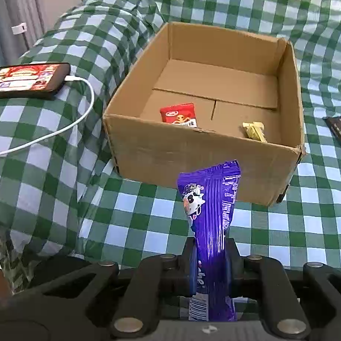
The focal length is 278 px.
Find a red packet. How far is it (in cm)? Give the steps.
Pixel: (179, 114)
Opposite edges: (161, 118), (195, 114)
Span in the image = √((195 - 161)² + (118 - 114)²) = 34 px
Actual span ≈ 6.4 cm
Distance = focal length · actual span / span in the image = 278 · 6.4 / 34 = 52.3 cm
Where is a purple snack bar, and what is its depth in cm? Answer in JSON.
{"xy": [210, 204], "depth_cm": 15.2}
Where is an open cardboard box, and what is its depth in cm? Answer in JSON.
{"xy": [204, 155], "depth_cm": 38.2}
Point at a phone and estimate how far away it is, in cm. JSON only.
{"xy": [24, 80], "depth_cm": 33.5}
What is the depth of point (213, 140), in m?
0.359
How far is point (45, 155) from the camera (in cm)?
31.9
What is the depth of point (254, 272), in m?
0.099
